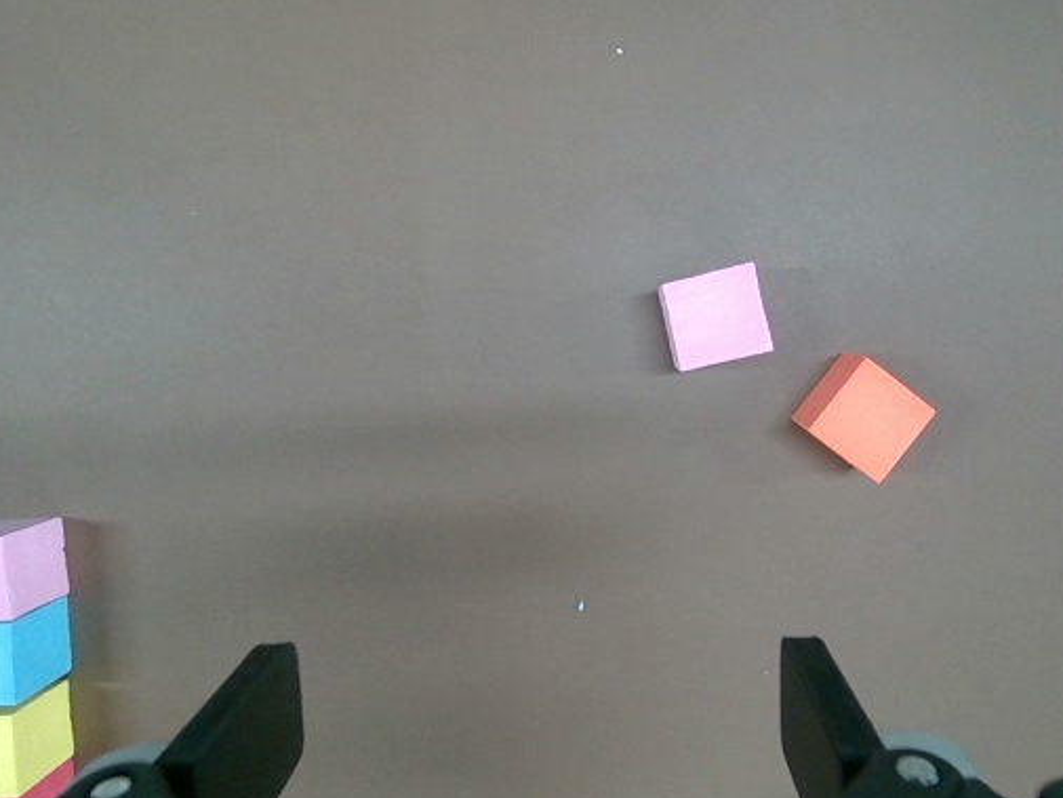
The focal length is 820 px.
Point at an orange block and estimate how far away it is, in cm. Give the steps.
Position in the image: (857, 411)
Opposite edges: (821, 381), (906, 447)
Apparent span = √((906 − 821)² + (447 − 381)²) = 108 px
Actual span ≈ 7.0 cm
Depth = focal length × actual span / apparent span = 820 × 7.0 / 108 = 53.1 cm
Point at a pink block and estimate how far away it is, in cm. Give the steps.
Position in the image: (712, 310)
Opposite edges: (668, 328), (762, 306)
Apparent span = √((762 − 668)² + (328 − 306)²) = 97 px
Actual span ≈ 6.4 cm
Depth = focal length × actual span / apparent span = 820 × 6.4 / 97 = 54.1 cm
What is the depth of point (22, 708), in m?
0.58
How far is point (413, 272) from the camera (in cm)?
60.3
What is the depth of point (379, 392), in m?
0.61
